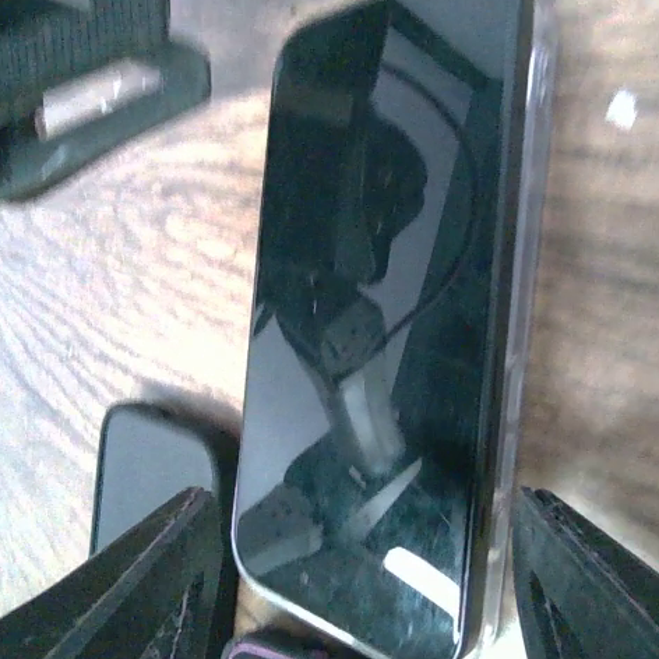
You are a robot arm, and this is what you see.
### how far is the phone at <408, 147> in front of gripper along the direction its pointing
about 49 mm

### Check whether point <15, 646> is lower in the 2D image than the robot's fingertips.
yes

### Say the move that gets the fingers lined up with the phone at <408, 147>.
right by 9 mm, then up by 57 mm

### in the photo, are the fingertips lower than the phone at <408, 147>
yes

